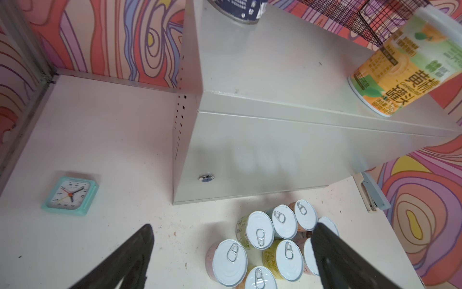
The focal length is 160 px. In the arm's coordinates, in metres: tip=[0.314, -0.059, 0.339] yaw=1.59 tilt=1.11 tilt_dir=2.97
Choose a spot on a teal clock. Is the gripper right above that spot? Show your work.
Teal clock: at (71, 196)
Going straight down, the gripper lands at: (175, 255)
Error right in the picture ≈ -0.211 m
Error up in the picture ≈ 0.088 m
Picture right, in the arm's axes = (cos(yaw), sin(yaw)) = (cos(1.59), sin(1.59)) = (-0.019, 1.000)
Picture up, in the arm's axes = (-sin(yaw), cos(yaw)) = (-1.000, -0.019)
Move = error right * picture right + error up * picture up = -0.211 * (-0.019, 1.000) + 0.088 * (-1.000, -0.019) = (-0.084, -0.213) m
New position = tip + move = (0.314, -0.059) + (-0.084, -0.213) = (0.230, -0.272) m
Distance to move = sqrt((-0.084)^2 + (-0.213)^2) = 0.229 m
Lined up (within 0.02 m)? 0.229 >= 0.02, so no
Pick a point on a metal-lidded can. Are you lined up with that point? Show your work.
Metal-lidded can: at (254, 227)
Going straight down, the gripper lands at: (175, 255)
Error right in the picture ≈ 0.161 m
Error up in the picture ≈ 0.050 m
Picture right, in the arm's axes = (cos(yaw), sin(yaw)) = (cos(1.59), sin(1.59)) = (-0.019, 1.000)
Picture up, in the arm's axes = (-sin(yaw), cos(yaw)) = (-1.000, -0.019)
Move = error right * picture right + error up * picture up = 0.161 * (-0.019, 1.000) + 0.050 * (-1.000, -0.019) = (-0.053, 0.160) m
New position = tip + move = (0.314, -0.059) + (-0.053, 0.160) = (0.261, 0.101) m
Distance to move = sqrt((-0.053)^2 + 0.160^2) = 0.169 m
Lined up (within 0.02 m)? 0.169 >= 0.02, so no
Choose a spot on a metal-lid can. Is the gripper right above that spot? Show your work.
Metal-lid can: at (281, 215)
Going straight down, the gripper lands at: (175, 255)
Error right in the picture ≈ 0.241 m
Error up in the picture ≈ 0.079 m
Picture right, in the arm's axes = (cos(yaw), sin(yaw)) = (cos(1.59), sin(1.59)) = (-0.019, 1.000)
Picture up, in the arm's axes = (-sin(yaw), cos(yaw)) = (-1.000, -0.019)
Move = error right * picture right + error up * picture up = 0.241 * (-0.019, 1.000) + 0.079 * (-1.000, -0.019) = (-0.084, 0.239) m
New position = tip + move = (0.314, -0.059) + (-0.084, 0.239) = (0.230, 0.180) m
Distance to move = sqrt((-0.084)^2 + 0.239^2) = 0.253 m
Lined up (within 0.02 m)? 0.253 >= 0.02, so no
